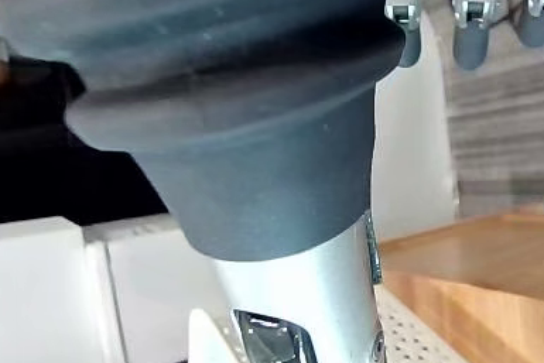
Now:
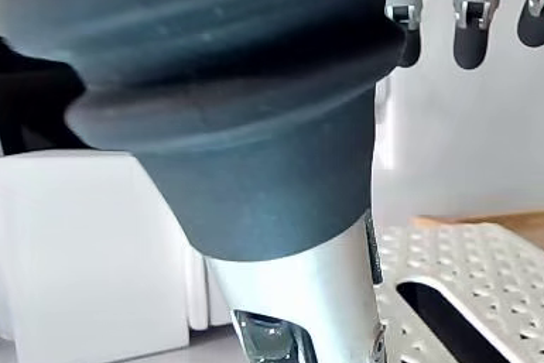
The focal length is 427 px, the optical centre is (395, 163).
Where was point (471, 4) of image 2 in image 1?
on the gripper
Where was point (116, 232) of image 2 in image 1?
[27, 307]
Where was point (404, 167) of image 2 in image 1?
hidden
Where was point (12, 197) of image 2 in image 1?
out of view
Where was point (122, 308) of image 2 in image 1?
out of view
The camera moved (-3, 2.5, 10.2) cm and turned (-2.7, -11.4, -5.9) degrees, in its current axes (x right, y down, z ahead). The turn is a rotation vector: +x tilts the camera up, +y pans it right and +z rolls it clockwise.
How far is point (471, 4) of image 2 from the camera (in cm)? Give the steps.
In image 1: it moves with the camera, so can't triangulate
Depth ~ 16.9 cm
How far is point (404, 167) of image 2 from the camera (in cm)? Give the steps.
In image 1: hidden, so can't triangulate
Depth ~ 54.8 cm
